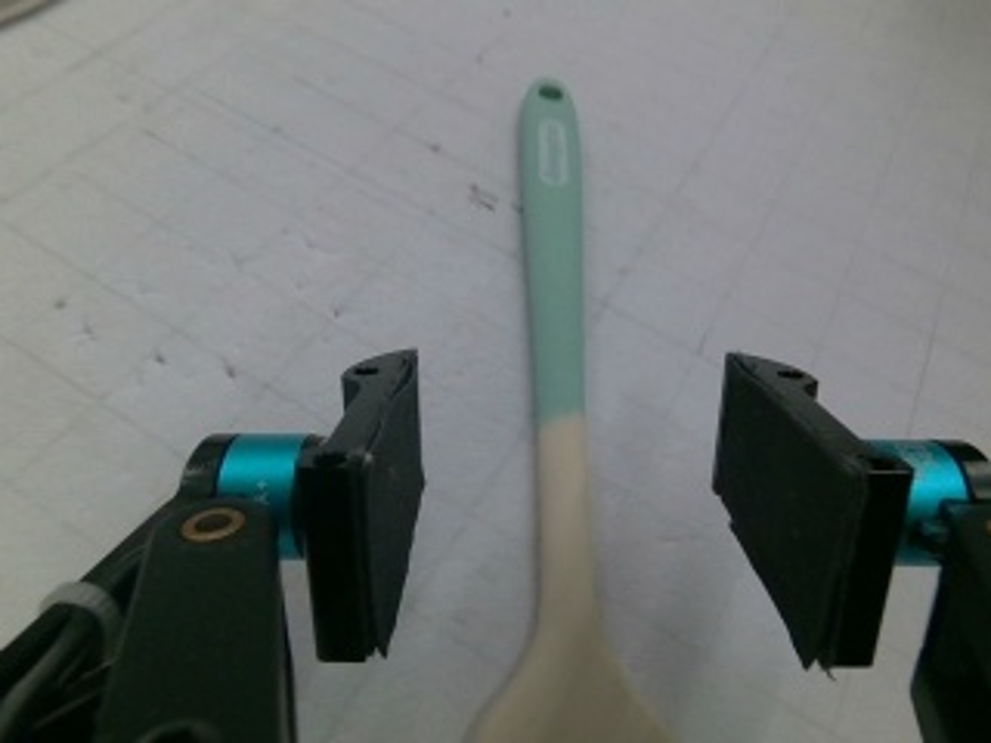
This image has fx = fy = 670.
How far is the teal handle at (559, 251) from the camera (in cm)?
15.8
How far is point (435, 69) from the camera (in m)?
0.193
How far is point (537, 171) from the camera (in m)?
0.167
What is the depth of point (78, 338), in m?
0.134
